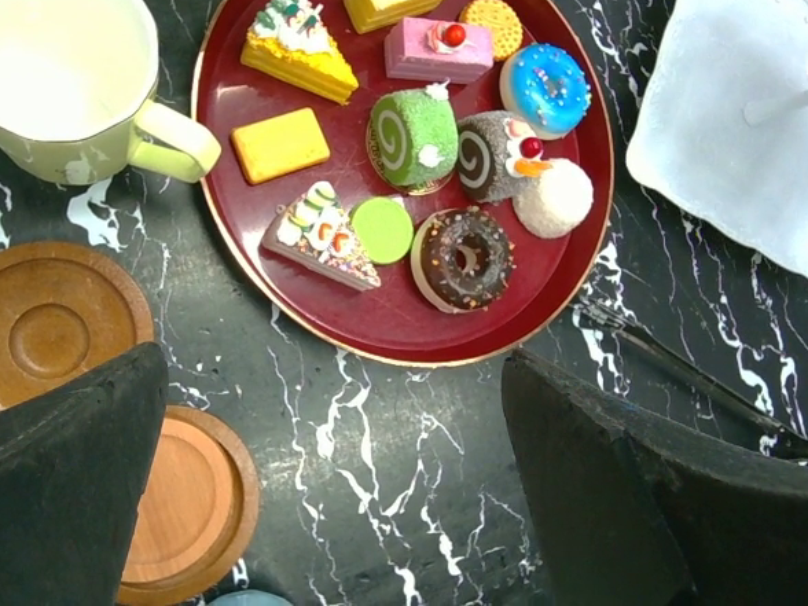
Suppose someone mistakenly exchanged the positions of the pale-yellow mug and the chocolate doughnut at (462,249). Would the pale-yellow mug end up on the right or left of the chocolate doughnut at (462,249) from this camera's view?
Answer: Right
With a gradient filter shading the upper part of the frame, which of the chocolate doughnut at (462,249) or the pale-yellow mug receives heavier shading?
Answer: The pale-yellow mug
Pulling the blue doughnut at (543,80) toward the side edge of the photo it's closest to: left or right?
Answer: Right
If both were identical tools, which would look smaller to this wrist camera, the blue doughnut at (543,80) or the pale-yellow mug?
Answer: The blue doughnut
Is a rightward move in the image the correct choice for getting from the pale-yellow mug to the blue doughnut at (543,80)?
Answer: Yes
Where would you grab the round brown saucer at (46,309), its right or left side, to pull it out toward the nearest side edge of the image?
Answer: Left
